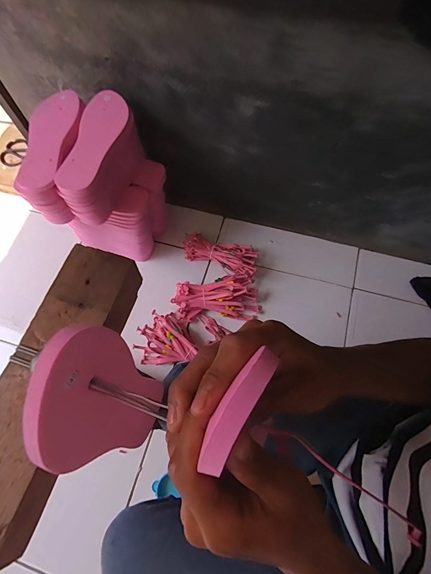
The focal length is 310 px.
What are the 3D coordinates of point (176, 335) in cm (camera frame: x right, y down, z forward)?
(-9.4, 11.8, 74.7)

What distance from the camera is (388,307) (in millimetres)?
791

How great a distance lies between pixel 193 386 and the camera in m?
0.19

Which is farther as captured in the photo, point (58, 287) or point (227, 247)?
point (227, 247)

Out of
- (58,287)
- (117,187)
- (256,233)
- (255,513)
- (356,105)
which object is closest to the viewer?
(255,513)

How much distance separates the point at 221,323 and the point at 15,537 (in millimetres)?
627

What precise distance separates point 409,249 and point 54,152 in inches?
33.49

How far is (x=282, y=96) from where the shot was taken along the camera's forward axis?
549mm

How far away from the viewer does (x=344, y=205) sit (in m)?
0.74

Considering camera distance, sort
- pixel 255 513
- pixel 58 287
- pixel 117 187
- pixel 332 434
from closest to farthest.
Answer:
pixel 255 513 → pixel 58 287 → pixel 332 434 → pixel 117 187

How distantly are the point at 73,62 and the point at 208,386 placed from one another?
0.74 metres

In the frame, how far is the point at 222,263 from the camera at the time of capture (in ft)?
2.71

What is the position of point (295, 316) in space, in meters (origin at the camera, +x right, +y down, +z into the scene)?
(0.210, 0.077, 0.811)

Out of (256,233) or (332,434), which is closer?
(332,434)

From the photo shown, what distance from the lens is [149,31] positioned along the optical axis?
522 millimetres

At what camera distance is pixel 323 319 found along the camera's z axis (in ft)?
2.62

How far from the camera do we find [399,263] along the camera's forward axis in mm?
833

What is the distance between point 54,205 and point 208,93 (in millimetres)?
374

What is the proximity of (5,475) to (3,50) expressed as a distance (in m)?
0.83

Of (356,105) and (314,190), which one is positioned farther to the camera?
(314,190)

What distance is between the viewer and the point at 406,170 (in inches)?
23.82

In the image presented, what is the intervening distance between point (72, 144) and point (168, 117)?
0.702 feet

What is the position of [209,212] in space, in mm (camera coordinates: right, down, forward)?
(-19, -225, 925)
